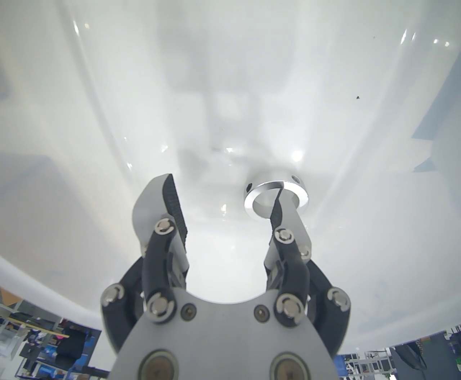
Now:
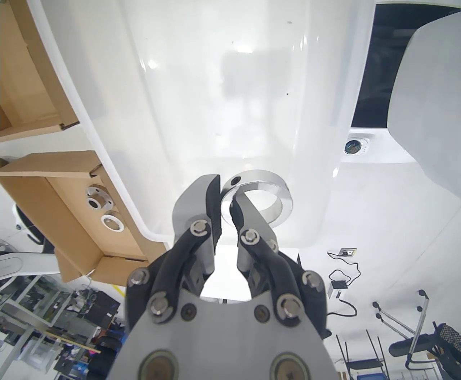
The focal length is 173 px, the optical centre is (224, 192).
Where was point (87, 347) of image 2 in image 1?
[54, 333]
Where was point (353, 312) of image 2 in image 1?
hidden
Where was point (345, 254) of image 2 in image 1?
hidden
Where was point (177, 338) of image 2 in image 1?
on the gripper
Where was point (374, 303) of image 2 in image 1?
hidden
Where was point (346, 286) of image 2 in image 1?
hidden
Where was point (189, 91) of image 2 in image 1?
[163, 61]
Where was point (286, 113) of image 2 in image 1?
[342, 128]
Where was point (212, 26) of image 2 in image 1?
out of view
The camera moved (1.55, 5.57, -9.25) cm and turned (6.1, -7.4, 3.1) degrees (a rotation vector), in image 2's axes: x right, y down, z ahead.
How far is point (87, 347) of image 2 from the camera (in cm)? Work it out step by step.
Same point in image 1: (54, 333)
Lens distortion: too large to triangulate
Depth ≈ 264.8 cm
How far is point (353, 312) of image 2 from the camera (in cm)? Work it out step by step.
Same point in image 1: hidden, so can't triangulate
Depth ≈ 188.2 cm
